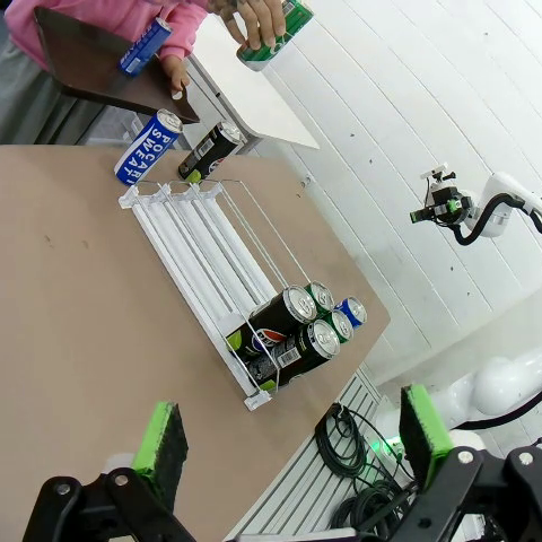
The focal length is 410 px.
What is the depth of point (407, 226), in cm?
206.7
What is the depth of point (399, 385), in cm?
221.9
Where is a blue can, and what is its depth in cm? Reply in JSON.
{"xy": [353, 309], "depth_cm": 67.0}
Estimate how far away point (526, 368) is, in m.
0.824
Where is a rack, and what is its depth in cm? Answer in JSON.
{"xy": [212, 268], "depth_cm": 67.0}
